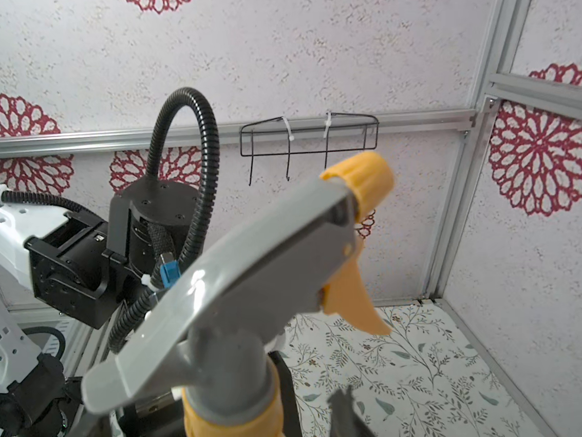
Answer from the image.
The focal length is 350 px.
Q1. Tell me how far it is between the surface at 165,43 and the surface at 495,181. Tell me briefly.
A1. roughly 62.7 centimeters

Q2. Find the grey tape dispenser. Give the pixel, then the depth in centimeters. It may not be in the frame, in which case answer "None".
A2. None

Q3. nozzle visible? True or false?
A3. True.

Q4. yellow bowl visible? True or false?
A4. False.

